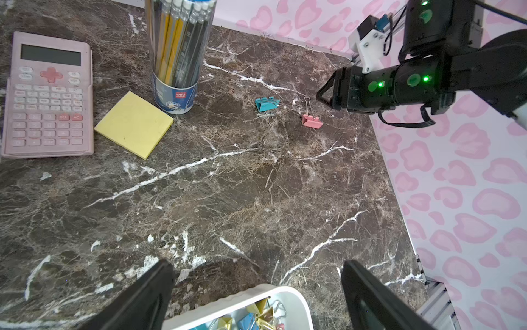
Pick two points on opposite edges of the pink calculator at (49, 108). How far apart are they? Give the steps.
Physical size ≈ 16.3 cm
Edge pixels: (46, 156), (55, 38)
Size in the image = √((55 - 46)² + (156 - 38)²) = 118 px
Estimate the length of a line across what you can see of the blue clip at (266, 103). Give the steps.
Physical size ≈ 5.5 cm
Edge pixels: (256, 106), (280, 101)
Size in the image = √((280 - 256)² + (106 - 101)²) = 25 px
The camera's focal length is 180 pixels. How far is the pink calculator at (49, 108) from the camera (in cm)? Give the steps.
Distance from the camera = focal length · physical size / size in the image = 180 · 16.3 / 118 = 24.9 cm
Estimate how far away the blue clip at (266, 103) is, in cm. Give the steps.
Distance from the camera = focal length · physical size / size in the image = 180 · 5.5 / 25 = 39.6 cm
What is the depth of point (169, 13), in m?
0.173
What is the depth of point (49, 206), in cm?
22.7
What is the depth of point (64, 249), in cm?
22.3
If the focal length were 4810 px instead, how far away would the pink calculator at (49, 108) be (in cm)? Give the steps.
Distance from the camera = focal length · physical size / size in the image = 4810 · 16.3 / 118 = 664.4 cm
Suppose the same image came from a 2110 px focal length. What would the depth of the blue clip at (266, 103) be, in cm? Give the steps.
Distance from the camera = focal length · physical size / size in the image = 2110 · 5.5 / 25 = 464.2 cm
